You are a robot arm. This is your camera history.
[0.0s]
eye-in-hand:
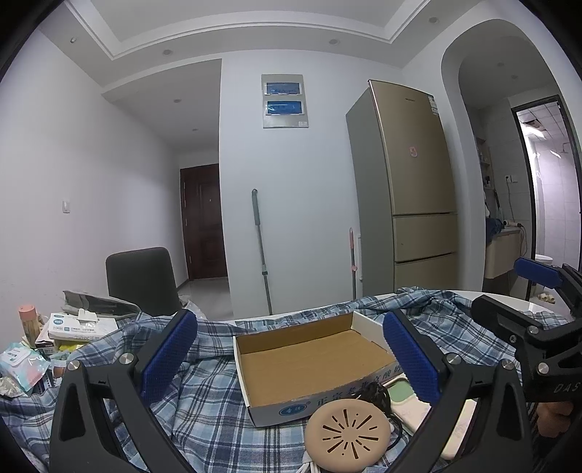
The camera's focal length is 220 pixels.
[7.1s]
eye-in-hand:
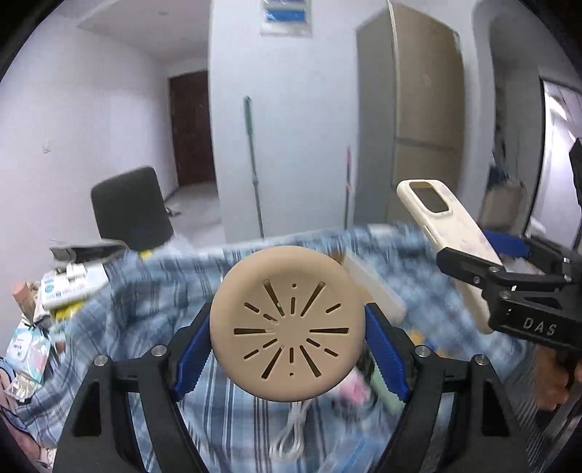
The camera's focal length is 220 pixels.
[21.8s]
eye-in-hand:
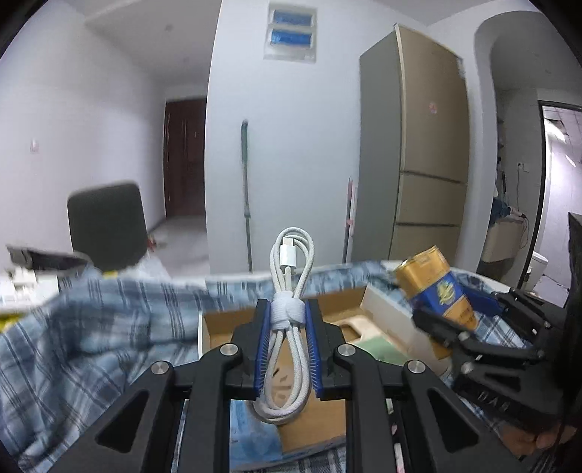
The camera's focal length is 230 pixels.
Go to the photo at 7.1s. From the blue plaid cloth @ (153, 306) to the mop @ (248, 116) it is 1.24 m.
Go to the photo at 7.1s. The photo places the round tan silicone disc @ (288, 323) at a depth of 0.10 m.
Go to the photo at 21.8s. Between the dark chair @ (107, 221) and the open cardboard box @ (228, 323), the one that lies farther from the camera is the dark chair.
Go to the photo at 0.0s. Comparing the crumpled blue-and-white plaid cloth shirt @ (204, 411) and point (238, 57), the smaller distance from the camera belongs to the crumpled blue-and-white plaid cloth shirt @ (204, 411).
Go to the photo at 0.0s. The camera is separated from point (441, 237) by 1.12 m.
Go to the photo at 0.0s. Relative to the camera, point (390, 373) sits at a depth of 0.24 m.
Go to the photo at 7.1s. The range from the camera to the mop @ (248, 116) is 1.18 m.
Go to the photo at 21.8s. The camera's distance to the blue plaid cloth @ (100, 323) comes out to 0.18 m.
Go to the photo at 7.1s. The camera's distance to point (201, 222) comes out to 2.52 m.
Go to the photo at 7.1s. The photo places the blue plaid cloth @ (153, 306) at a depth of 0.30 m.
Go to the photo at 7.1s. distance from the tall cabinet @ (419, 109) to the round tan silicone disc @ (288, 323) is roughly 1.20 m
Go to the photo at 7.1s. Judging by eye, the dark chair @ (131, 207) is 0.82 m from the camera.
